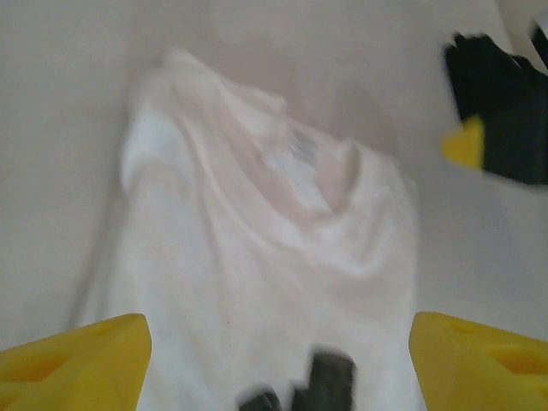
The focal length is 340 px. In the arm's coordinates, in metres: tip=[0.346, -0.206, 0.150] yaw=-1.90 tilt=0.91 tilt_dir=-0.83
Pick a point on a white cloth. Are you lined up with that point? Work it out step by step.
White cloth: pixel (267, 244)
Going straight down, the gripper lands at: (167, 323)
Gap right in the image ≈ 0.066 m
Gap up in the image ≈ 0.053 m
Image right, in the arm's axes = (cos(yaw), sin(yaw)) = (cos(-1.90), sin(-1.90)) = (-0.323, -0.946)
Image up, in the arm's axes = (-sin(yaw), cos(yaw)) = (0.946, -0.323)
Move = gap right · image right + gap up · image up = 0.066 · (-0.323, -0.946) + 0.053 · (0.946, -0.323) = (0.029, -0.080) m
Target = tip + move = (0.346, -0.206) + (0.029, -0.080) = (0.375, -0.286) m
Distance to move = √(0.029² + (-0.080)²) = 0.085 m
Lined up (within 0.02 m)? 0.085 ≥ 0.02, so no
